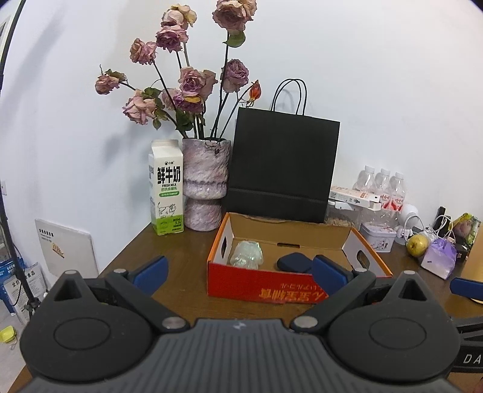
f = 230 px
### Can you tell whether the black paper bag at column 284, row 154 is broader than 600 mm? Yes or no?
No.

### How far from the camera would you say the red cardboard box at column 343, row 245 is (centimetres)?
Looks like 54.8 cm.

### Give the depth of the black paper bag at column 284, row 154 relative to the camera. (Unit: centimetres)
The depth is 52.4 cm.

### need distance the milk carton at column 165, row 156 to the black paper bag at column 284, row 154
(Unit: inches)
That's roughly 11.0 in.

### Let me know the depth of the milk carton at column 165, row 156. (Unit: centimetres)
Close to 49.6 cm.

